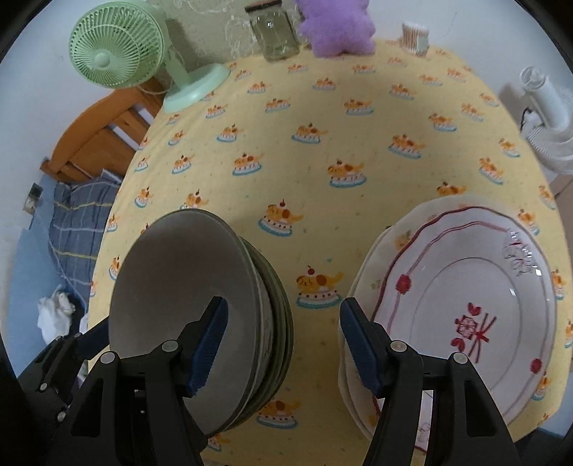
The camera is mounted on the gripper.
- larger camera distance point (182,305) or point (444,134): point (444,134)
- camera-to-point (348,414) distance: 13.1 cm
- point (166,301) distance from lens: 13.5 cm
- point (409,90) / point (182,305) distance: 37.6 cm
